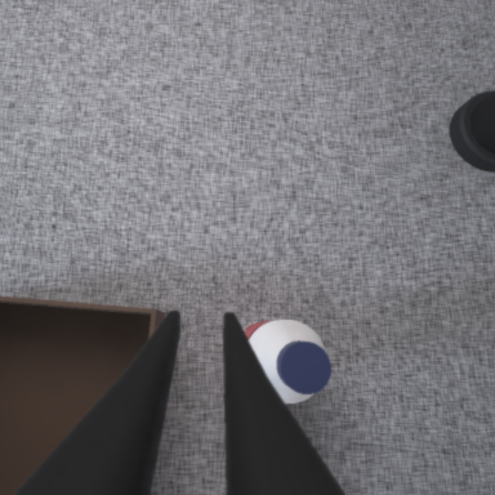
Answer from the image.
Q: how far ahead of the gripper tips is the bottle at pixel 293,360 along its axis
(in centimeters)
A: 5.1
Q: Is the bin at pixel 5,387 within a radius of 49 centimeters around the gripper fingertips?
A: yes
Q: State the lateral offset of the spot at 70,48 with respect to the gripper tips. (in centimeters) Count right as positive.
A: -16.3
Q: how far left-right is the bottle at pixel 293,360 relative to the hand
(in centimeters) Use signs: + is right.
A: +5.1
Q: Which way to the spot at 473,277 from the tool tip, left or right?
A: right
